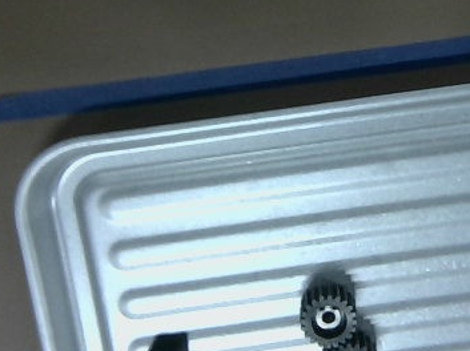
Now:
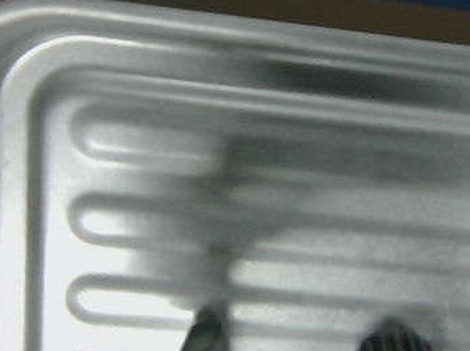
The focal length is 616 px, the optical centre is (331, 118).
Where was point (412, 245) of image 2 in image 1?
[312, 227]
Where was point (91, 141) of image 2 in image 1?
[112, 212]
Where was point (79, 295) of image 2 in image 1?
[127, 306]
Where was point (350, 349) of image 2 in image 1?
[297, 300]
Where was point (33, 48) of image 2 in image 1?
[69, 168]
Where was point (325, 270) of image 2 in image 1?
[266, 255]
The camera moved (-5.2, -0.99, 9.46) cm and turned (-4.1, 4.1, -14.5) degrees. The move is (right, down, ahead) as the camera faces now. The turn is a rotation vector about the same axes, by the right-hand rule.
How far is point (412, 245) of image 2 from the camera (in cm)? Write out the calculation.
Match in image 1: (312, 227)
Lens distortion: small
Corrected for the turn = (312, 227) rotated by (4.1, -4.1, 14.5) degrees = (247, 169)
Disparity in x = 247 - 412 = -165 px
Pixels from centre = 247 - 331 = -84 px
Depth = (focal length * move right - pixels from centre * move ahead) / disparity = (616 * (-5.2) - (-84) * 9.46) / (-165) = (-3203.2 - (-794.64)) / (-165) = -2408.56 / (-165) = 14.6 cm
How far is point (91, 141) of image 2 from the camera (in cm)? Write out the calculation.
Match in image 1: (112, 212)
Lens distortion: small
Corrected for the turn = (112, 212) rotated by (4.1, -4.1, 14.5) degrees = (51, 105)
Disparity in x = 51 - 91 = -40 px
Pixels from centre = 51 - 331 = -280 px
Depth = (focal length * move right - pixels from centre * move ahead) / disparity = (616 * (-5.2) - (-280) * 9.46) / (-40) = (-3203.2 - (-2648.8)) / (-40) = -554.4 / (-40) = 13.9 cm
